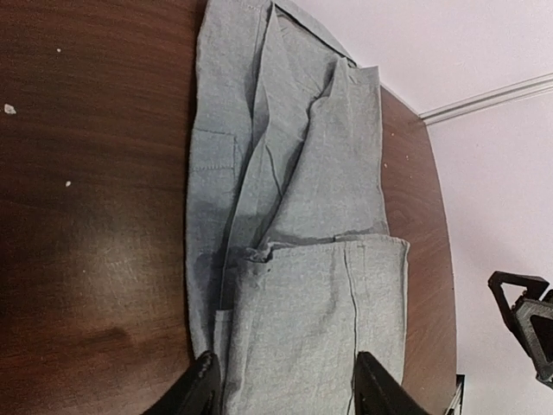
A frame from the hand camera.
Judging by depth only, is the spot at (462, 222) nearer to the viewer than the folded cloth near (302, 294)?
No
Please determine how far apart the folded cloth near (302, 294) and the spot at (419, 371) are.
0.343 meters
Of the spot at (372, 124) and the spot at (146, 223), which has the smaller depth?
The spot at (146, 223)
distance from camera to the spot at (359, 309)?
0.236 meters
How far does the spot at (182, 392) lie from the point of view of this shot?
0.065 meters
Of the two, the spot at (429, 248) and the spot at (419, 371), which is closest to the camera?
The spot at (419, 371)
